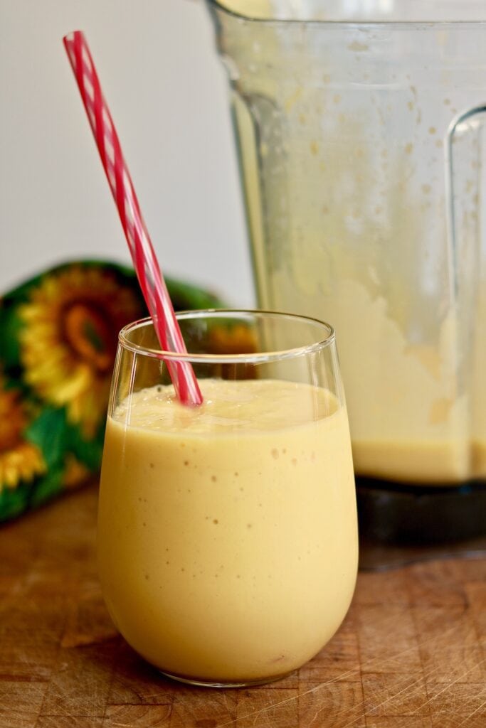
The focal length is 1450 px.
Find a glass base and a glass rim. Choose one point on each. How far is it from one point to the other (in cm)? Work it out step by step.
Glass base: pixel (223, 683), depth: about 51.2 cm
Glass rim: pixel (229, 357), depth: about 48.6 cm
Gap in the image plane: about 11.5 cm
Depth gap = 51.2 - 48.6 = 2.6 cm
Straight-line distance = sqrt(gap in the image plane^2 + depth gap^2) = sqrt(11.5^2 + 2.6^2) = 11.8 cm
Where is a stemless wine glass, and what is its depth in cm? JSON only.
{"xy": [230, 497], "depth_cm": 48.4}
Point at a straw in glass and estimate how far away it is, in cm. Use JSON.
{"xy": [132, 217], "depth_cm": 50.7}
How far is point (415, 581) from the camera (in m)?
0.600
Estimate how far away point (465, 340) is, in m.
0.602
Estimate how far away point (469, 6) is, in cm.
63.1
